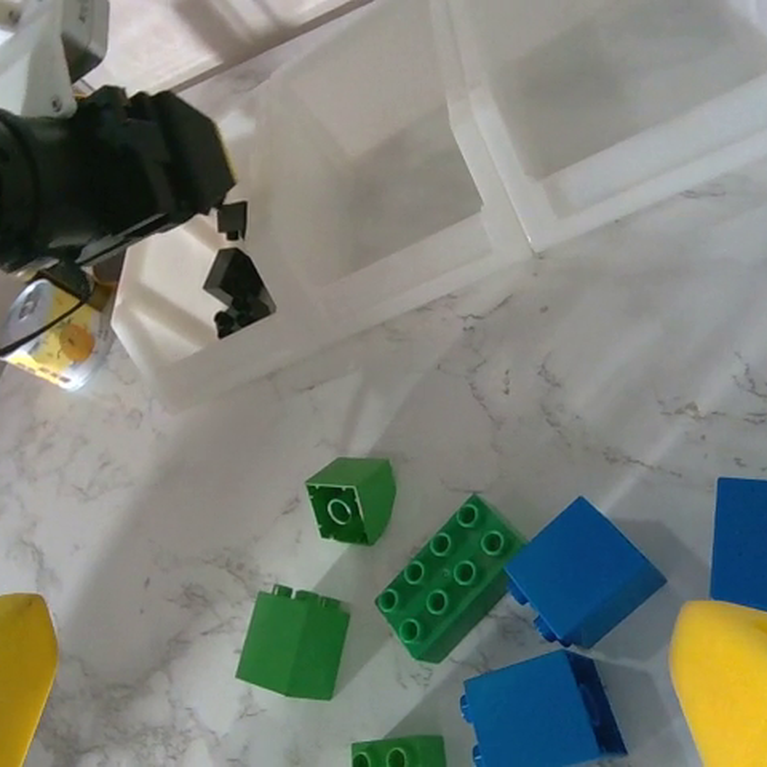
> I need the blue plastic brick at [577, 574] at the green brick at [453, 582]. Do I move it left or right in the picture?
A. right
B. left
B
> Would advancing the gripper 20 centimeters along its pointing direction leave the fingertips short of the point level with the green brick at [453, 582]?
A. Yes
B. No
B
